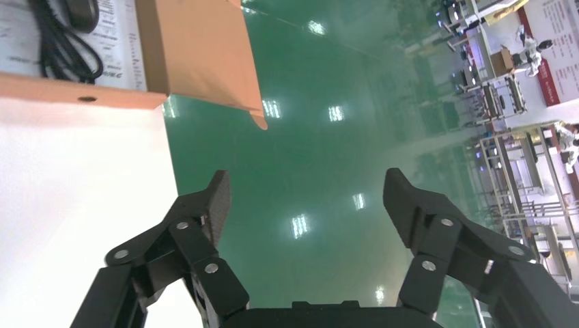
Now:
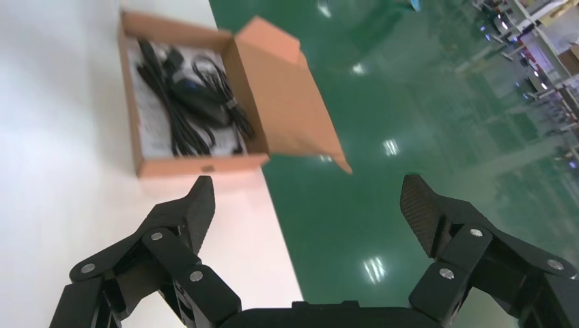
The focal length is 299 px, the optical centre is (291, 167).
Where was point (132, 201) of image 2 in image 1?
out of view
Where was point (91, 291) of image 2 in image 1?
on the gripper
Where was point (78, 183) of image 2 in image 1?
out of view
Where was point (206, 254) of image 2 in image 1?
[77, 198]
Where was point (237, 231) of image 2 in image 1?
[123, 177]
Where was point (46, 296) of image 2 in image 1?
out of view
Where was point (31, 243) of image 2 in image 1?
out of view
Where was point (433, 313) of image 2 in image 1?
on the gripper
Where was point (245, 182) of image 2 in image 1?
[137, 121]
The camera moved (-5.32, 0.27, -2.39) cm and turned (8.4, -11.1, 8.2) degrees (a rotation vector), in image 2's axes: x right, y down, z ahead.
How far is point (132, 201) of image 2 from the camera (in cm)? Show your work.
Same point in image 1: out of view, so can't triangulate
Estimated depth: about 36.1 cm
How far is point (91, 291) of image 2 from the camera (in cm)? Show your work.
Same point in image 1: it moves with the camera, so can't triangulate
Estimated depth: about 7.9 cm
